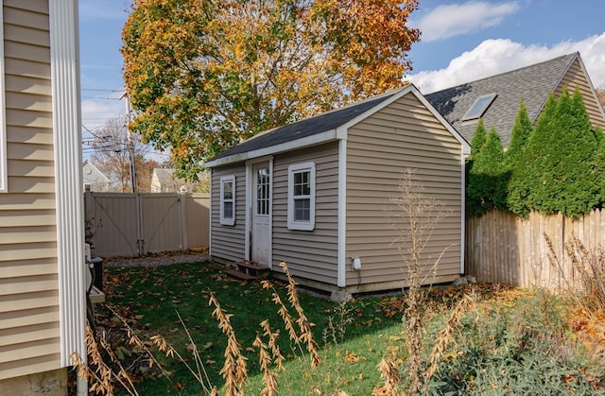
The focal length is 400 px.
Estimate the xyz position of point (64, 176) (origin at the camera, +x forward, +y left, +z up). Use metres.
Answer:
(3.17, 1.88, 0.17)

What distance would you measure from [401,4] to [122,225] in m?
12.4

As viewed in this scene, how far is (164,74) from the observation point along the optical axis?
535 inches

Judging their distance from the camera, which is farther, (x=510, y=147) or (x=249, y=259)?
(x=249, y=259)

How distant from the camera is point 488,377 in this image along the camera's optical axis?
2896 mm

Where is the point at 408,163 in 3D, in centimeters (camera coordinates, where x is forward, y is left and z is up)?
(780, -207, 66)

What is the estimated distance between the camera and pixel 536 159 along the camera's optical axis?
7543 mm

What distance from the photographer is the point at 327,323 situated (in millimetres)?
5430

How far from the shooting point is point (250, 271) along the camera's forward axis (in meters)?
9.05

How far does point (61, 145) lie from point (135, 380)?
224 centimetres

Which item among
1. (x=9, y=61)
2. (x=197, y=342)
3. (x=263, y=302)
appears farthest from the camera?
(x=263, y=302)

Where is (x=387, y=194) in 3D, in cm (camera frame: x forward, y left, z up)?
(752, -159, 7)

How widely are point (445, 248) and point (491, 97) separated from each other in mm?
6642

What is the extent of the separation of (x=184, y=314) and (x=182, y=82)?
9.99 meters

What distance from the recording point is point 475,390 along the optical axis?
2.83 meters

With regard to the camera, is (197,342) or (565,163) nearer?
(197,342)

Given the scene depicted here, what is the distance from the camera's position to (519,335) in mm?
3352

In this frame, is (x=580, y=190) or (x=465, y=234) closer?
(x=580, y=190)

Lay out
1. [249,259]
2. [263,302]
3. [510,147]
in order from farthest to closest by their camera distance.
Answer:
[249,259]
[510,147]
[263,302]

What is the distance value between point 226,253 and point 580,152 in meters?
8.28

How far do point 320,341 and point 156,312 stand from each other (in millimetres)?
2700

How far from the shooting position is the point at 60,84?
3.17 meters

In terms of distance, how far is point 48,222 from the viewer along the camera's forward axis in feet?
10.2
